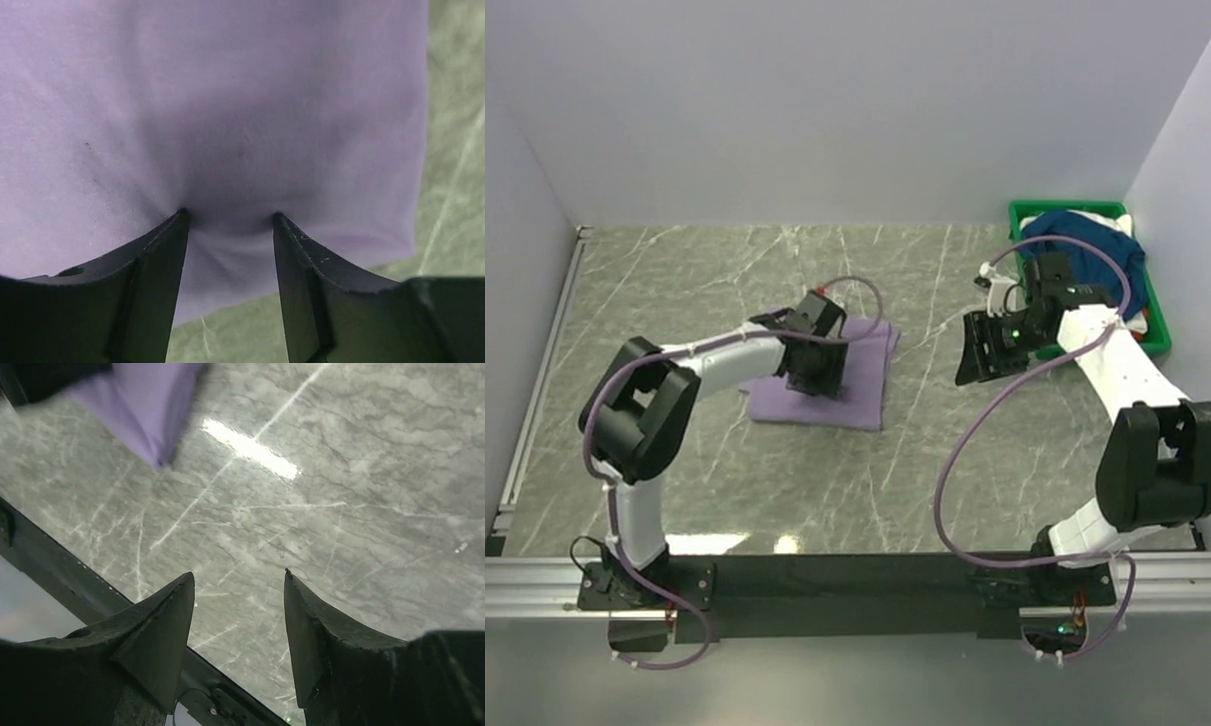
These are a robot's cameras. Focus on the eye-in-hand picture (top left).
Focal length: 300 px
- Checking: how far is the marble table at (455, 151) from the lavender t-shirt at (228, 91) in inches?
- 5.4 inches
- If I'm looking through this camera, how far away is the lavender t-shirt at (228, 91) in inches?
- 5.2 inches
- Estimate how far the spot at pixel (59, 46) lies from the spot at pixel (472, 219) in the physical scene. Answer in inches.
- 10.0 inches
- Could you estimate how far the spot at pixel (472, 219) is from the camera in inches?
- 7.8 inches
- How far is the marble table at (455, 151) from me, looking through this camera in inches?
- 6.7 inches
